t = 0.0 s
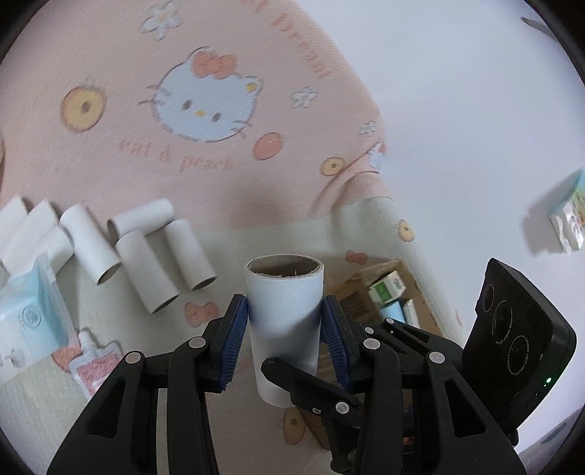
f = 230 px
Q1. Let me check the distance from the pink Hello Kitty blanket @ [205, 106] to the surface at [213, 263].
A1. About 25.4cm, straight-line.

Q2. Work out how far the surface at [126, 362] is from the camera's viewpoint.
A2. Estimated at 6.0cm.

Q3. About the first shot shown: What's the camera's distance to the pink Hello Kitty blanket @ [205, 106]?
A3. 28.1cm.

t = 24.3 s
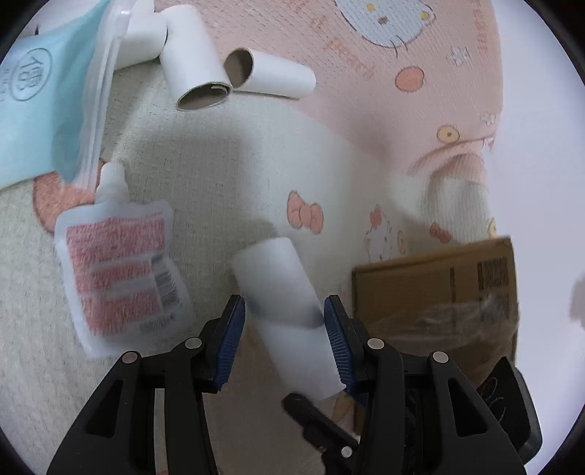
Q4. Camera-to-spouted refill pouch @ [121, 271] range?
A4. Somewhere near 8.4cm.

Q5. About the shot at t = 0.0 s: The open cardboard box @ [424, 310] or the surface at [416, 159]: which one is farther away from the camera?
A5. The surface at [416, 159] is the more distant one.

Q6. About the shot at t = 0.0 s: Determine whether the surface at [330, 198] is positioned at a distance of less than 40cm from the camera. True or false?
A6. False.

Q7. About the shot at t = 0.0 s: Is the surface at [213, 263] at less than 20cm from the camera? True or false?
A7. False.

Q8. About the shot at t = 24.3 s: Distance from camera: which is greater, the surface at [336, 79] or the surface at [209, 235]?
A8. Probably the surface at [336, 79].

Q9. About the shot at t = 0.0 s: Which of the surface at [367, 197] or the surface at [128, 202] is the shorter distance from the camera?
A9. The surface at [128, 202], by the look of it.

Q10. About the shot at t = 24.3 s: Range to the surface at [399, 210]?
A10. About 45.0cm.

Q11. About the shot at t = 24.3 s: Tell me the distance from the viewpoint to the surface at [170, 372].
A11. That's 5.7cm.

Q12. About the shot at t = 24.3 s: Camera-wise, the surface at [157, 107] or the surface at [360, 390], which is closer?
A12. The surface at [360, 390].

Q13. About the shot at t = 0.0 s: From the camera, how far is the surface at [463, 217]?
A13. About 50.1cm.

